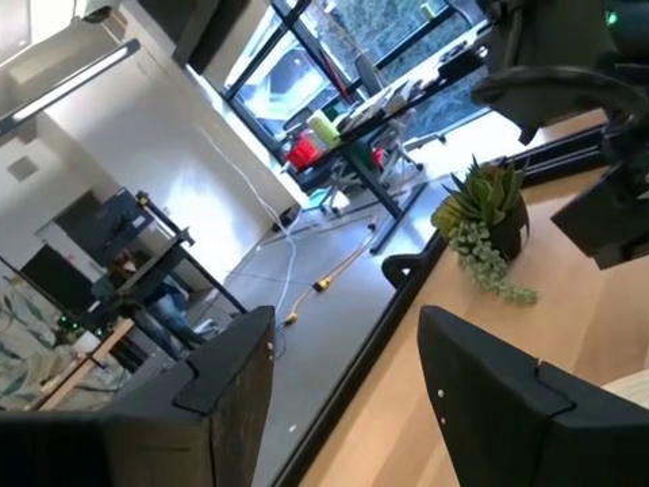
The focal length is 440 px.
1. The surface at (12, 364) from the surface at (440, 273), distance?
4.65 m
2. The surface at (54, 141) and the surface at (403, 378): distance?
4.91 m
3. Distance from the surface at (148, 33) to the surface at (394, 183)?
3.05 m
